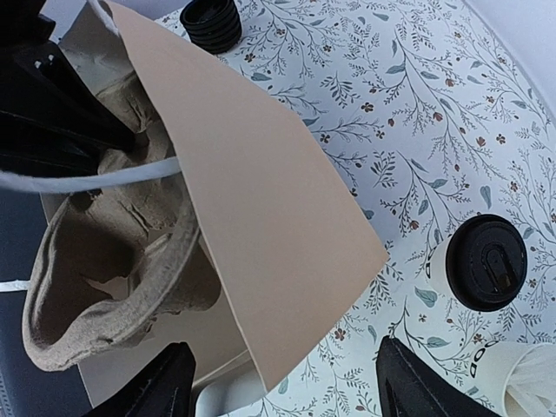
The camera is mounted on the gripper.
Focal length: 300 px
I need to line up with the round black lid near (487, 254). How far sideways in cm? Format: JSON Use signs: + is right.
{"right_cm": 17.8}
